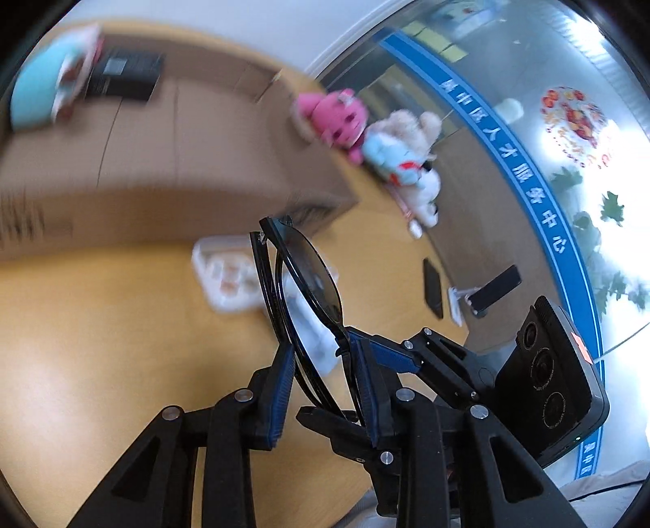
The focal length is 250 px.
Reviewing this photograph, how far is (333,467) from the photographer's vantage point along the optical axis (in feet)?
0.661

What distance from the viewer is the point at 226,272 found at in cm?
19.5

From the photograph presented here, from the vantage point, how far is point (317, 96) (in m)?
0.502

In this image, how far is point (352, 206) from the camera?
0.879 feet

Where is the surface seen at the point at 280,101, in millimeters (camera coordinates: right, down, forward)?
(-77, -315, 349)

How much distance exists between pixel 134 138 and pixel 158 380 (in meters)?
0.254

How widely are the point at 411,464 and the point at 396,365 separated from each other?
4.27 inches

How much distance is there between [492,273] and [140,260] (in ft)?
2.754

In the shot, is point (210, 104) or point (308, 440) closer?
point (308, 440)

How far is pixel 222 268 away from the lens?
19.5 centimetres

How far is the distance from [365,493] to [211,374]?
0.720 feet

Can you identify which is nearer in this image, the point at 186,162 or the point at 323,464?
the point at 323,464

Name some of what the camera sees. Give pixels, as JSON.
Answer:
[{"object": "yellow table", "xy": [102, 345]}]

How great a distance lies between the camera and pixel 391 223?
22.52 inches

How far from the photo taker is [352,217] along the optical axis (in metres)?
0.442

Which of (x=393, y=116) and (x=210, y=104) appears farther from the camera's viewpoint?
(x=393, y=116)

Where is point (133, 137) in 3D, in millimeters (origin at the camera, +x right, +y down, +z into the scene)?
(-216, -163, 182)

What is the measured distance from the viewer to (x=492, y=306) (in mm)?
668
